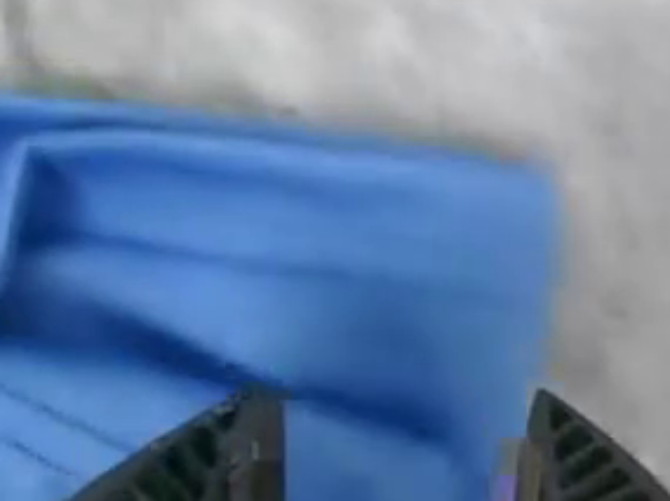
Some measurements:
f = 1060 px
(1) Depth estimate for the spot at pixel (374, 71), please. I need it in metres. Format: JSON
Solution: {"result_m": 0.141}
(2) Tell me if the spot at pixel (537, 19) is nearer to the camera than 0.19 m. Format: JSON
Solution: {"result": true}
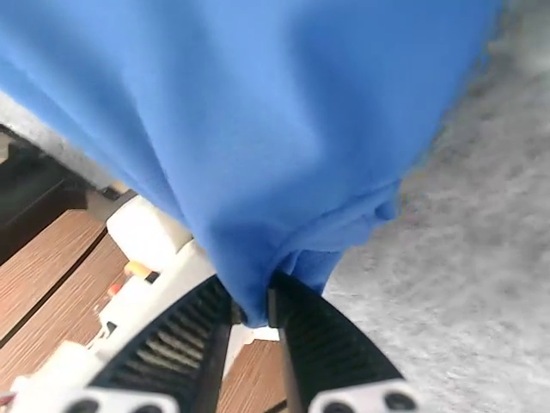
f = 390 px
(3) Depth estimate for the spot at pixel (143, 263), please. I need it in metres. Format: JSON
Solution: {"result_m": 0.201}
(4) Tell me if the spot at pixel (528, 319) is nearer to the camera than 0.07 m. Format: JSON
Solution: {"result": false}
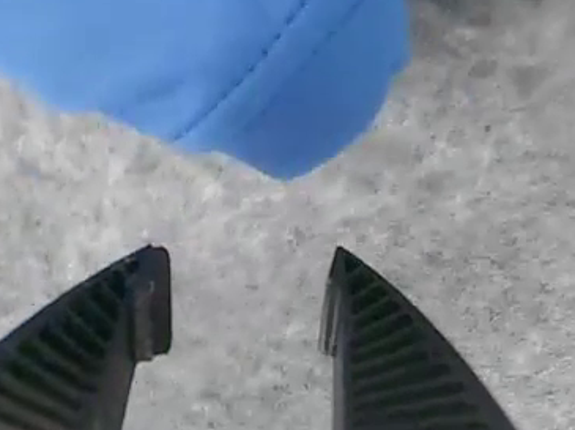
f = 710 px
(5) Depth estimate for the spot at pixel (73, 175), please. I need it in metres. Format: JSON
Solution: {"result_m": 0.173}
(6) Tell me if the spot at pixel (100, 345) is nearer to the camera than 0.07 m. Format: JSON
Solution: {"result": false}
